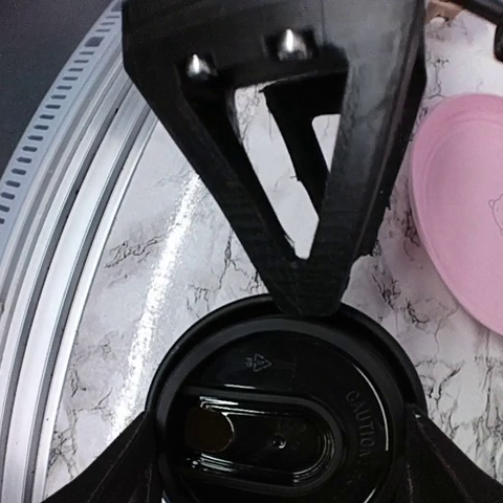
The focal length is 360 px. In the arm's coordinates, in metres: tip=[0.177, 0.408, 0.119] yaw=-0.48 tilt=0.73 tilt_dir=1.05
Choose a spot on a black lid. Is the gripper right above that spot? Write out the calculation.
Black lid: at (281, 419)
Going straight down, the gripper lands at: (278, 432)
Gap right in the picture ≈ 0.001 m
Gap up in the picture ≈ 0.005 m
Picture right, in the arm's axes = (cos(yaw), sin(yaw)) = (cos(-0.48), sin(-0.48)) = (0.887, -0.462)
Picture up, in the arm's axes = (-sin(yaw), cos(yaw)) = (0.462, 0.887)
Move = gap right · picture right + gap up · picture up = 0.001 · (0.887, -0.462) + 0.005 · (0.462, 0.887) = (0.003, 0.004) m
Target = tip + move = (0.177, 0.408) + (0.003, 0.004) = (0.180, 0.412) m
Length of the move = √(0.003² + 0.004²) = 0.005 m
Lined up (within 0.02 m)? 0.005 < 0.02, so yes
